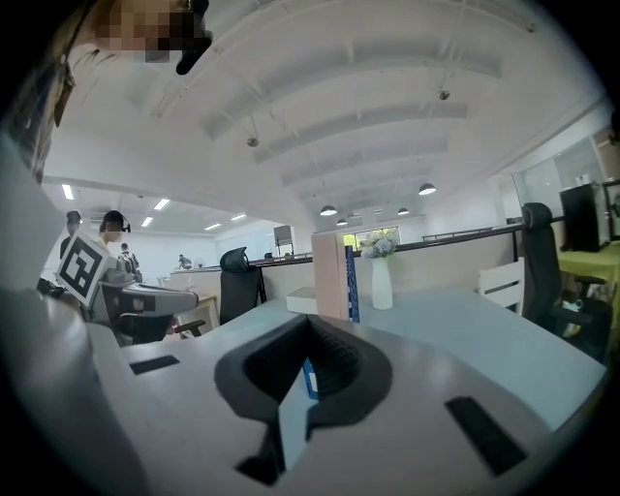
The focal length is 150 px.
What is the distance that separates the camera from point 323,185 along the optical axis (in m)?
5.051

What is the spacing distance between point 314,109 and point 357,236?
4807mm

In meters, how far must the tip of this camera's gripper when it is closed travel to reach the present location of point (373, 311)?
0.618

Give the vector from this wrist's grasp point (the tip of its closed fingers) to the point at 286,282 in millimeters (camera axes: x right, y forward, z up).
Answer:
(-156, 851, -204)

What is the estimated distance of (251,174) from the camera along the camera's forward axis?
3519mm

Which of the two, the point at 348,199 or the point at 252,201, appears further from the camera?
the point at 348,199

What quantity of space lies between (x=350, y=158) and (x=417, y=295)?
4.239 metres

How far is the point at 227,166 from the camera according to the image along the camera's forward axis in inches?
110.82

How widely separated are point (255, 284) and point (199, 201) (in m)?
2.596

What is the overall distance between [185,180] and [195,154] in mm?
556

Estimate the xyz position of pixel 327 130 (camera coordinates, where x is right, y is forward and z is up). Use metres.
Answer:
(0.393, 2.800, 2.570)

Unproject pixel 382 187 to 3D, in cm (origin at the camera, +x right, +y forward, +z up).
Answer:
(270.3, 499.7, 214.1)

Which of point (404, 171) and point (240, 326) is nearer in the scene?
point (240, 326)

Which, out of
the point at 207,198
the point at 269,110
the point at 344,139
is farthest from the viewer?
the point at 344,139

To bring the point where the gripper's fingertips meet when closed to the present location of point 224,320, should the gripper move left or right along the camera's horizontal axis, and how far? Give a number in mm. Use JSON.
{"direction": "left", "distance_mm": 659}

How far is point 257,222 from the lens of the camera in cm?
608.3

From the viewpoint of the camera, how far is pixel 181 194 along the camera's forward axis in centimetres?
204.5

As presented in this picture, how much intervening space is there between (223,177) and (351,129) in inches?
117.92

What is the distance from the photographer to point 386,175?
4.400 meters

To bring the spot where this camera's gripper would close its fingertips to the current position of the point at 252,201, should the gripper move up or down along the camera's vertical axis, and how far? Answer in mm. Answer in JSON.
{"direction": "up", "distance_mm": 1210}

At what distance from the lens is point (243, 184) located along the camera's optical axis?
3350mm

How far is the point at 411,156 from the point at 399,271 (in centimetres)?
453.5

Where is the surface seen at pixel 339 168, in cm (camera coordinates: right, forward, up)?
(87.1, 405.6, 228.4)

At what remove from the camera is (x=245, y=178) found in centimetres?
336.3

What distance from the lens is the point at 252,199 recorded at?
3.677 metres

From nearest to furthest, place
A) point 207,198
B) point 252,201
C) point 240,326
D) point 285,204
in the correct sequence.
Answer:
point 240,326 → point 207,198 → point 252,201 → point 285,204
